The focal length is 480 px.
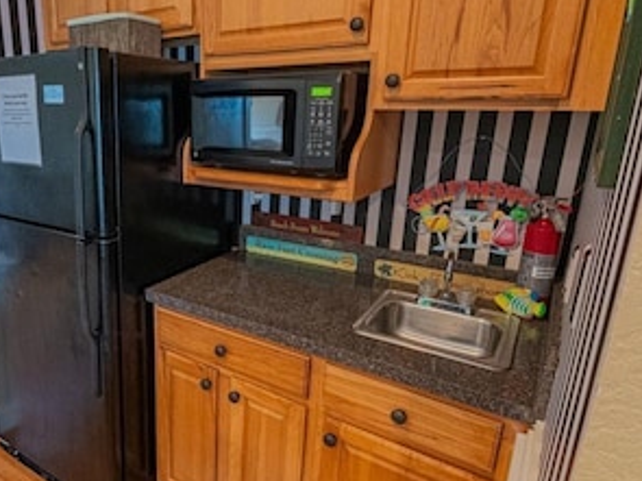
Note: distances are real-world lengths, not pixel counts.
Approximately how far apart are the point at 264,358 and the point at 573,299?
29.3 inches

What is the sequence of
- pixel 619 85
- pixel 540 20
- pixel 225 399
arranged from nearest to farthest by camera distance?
pixel 619 85 → pixel 540 20 → pixel 225 399

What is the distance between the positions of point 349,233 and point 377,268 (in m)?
0.16

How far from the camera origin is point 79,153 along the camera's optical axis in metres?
1.29

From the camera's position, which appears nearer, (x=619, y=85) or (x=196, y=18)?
(x=619, y=85)

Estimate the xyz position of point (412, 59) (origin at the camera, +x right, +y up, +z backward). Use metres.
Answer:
(0.20, 0.46, -1.35)

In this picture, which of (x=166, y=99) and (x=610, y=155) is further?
(x=166, y=99)

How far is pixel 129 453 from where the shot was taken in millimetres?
1623

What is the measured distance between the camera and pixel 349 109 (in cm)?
142

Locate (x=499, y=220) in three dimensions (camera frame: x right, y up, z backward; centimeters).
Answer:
(48, 6, -168)

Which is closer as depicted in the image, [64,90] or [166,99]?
[64,90]

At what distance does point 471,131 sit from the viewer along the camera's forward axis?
5.49 ft

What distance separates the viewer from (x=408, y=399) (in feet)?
4.18

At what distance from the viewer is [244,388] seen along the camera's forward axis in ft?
4.80

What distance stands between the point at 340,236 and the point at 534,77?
2.57 feet

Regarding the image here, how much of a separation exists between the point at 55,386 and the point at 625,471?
5.51 feet

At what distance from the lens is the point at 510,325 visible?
1.54 metres

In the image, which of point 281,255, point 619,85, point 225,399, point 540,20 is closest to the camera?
point 619,85

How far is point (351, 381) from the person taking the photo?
4.33ft

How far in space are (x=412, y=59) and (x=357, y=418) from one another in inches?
36.7

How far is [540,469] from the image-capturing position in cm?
94

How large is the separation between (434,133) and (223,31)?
744mm

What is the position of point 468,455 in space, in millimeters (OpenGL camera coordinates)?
(297, -490, -1251)
